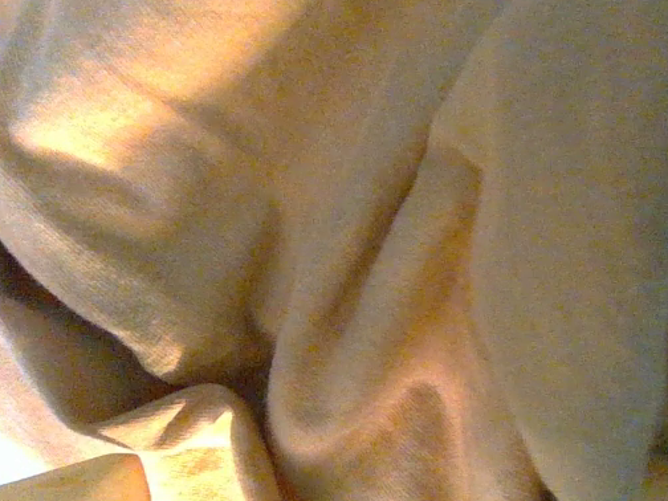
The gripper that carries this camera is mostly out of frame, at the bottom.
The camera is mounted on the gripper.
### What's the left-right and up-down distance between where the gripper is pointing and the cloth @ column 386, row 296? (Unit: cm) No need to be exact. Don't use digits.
Right: zero centimetres / up: three centimetres

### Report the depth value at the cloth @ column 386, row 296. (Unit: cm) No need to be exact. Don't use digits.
Nine centimetres

